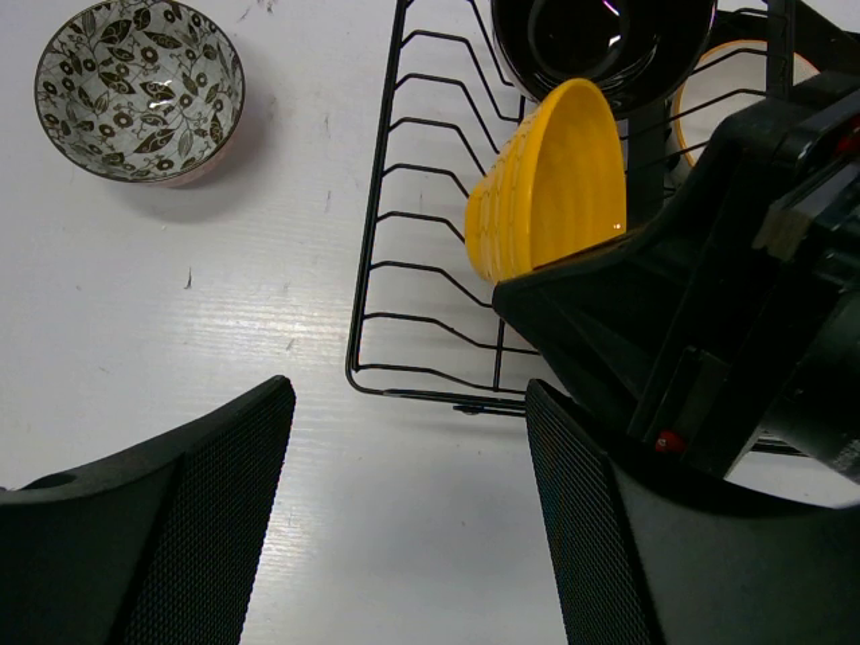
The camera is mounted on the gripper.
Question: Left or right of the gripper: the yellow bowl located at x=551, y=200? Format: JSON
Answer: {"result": "right"}

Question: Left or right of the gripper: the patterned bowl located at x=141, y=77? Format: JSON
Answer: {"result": "left"}

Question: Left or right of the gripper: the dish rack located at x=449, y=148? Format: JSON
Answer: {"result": "right"}

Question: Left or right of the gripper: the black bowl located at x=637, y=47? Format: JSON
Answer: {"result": "right"}

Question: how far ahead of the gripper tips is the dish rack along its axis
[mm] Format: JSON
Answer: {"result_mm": 260}

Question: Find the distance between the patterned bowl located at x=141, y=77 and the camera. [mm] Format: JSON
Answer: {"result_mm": 345}

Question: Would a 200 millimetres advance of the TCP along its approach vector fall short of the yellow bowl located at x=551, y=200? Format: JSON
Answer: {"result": false}

